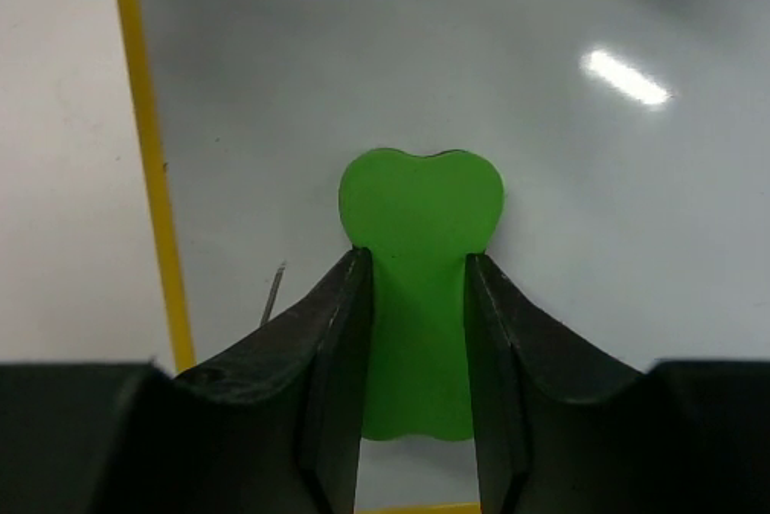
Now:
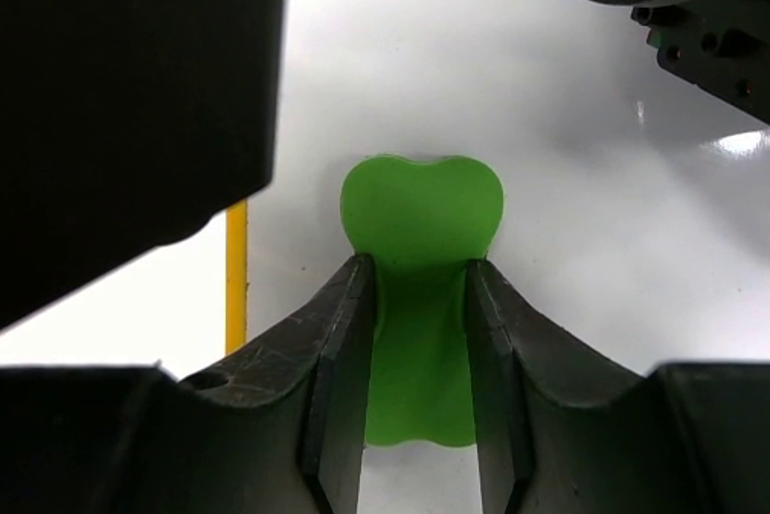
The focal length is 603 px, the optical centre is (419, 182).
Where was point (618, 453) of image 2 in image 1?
on the gripper
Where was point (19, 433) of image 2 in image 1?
on the gripper
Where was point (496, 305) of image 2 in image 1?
on the gripper
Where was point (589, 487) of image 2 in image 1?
on the gripper
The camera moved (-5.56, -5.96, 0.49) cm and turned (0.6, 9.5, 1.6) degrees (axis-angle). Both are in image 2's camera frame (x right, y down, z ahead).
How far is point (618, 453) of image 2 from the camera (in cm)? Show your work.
Match in image 1: it moves with the camera, so can't triangulate
Depth ≈ 4.1 cm
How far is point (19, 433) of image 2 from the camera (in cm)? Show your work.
Match in image 1: it moves with the camera, so can't triangulate
Depth ≈ 3.2 cm
